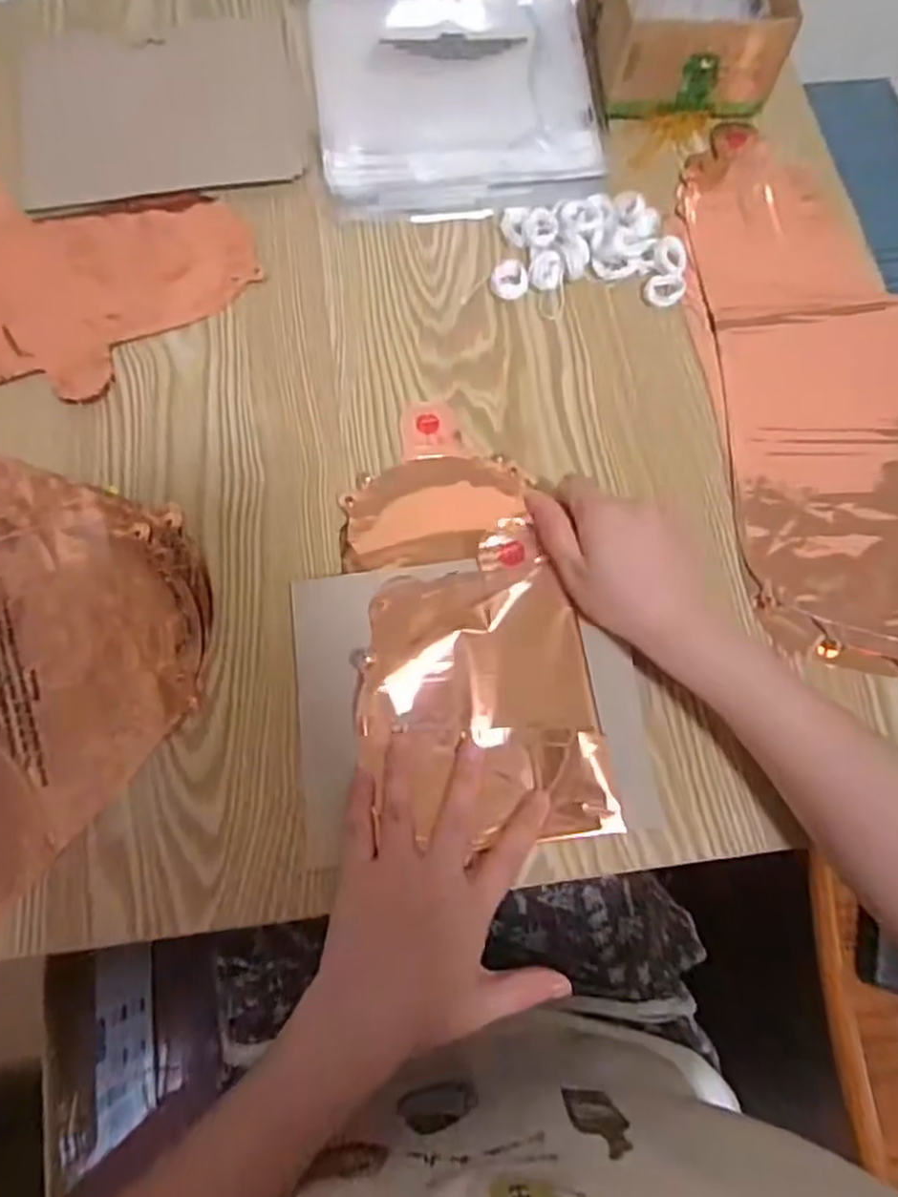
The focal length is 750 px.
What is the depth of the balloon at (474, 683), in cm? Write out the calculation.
Endpoints: (489, 535), (489, 841)
Physical span: about 17.3 cm
Span in the image = 841 - 535 = 306 px
Distance = focal length * physical span / span in the image = 750 * 17.3 / 306 = 42.4 cm
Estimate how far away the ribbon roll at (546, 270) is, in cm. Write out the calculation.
Endpoints: (547, 249), (547, 292)
Physical span: about 3.0 cm
Span in the image = 292 - 249 = 43 px
Distance = focal length * physical span / span in the image = 750 * 3.0 / 43 = 52.3 cm
